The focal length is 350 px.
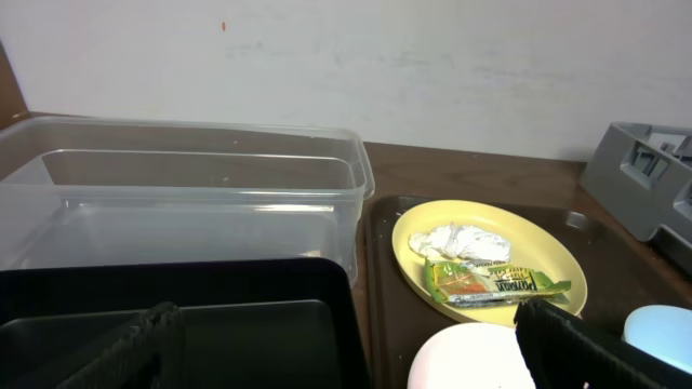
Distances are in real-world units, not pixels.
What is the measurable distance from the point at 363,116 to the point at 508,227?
29.5 cm

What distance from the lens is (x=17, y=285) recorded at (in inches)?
9.87

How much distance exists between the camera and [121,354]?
2.79 inches

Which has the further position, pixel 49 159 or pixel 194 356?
pixel 49 159

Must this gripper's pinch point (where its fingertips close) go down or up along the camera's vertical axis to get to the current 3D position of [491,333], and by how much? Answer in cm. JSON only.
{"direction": "down", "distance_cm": 6.0}

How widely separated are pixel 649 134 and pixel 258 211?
0.57 meters

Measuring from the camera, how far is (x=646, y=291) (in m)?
0.35

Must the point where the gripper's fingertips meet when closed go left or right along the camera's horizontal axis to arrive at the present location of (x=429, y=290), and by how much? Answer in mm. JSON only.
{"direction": "right", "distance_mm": 70}

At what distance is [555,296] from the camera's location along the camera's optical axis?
31.8cm

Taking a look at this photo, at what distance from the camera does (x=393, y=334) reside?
0.918 feet

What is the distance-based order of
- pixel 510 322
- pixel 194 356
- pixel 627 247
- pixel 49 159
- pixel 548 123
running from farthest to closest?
pixel 548 123, pixel 627 247, pixel 49 159, pixel 510 322, pixel 194 356

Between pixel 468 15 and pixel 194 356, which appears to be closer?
pixel 194 356

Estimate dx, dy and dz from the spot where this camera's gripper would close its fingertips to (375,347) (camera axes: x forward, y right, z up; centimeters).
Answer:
(17.1, 2.1, -8.2)

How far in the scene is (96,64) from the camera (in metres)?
0.56

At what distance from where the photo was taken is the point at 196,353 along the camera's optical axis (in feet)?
0.82

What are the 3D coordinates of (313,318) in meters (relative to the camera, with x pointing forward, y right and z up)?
(0.288, -0.030, -0.101)

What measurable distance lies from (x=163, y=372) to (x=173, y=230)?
22.3 cm

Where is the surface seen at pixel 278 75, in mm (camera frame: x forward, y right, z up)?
(555, -112, 191)

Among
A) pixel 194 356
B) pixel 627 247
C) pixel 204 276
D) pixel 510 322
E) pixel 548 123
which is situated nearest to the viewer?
pixel 194 356

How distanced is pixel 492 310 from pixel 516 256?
3.64 inches

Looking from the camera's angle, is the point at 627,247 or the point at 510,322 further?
the point at 627,247

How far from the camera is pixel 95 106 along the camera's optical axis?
594 millimetres

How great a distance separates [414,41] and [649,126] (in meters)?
0.37

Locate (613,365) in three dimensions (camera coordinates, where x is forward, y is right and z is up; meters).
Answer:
(0.062, 0.047, -0.030)

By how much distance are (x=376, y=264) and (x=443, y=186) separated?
0.669 ft

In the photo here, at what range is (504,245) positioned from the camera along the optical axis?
1.145 feet

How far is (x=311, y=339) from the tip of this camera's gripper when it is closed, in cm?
19.3
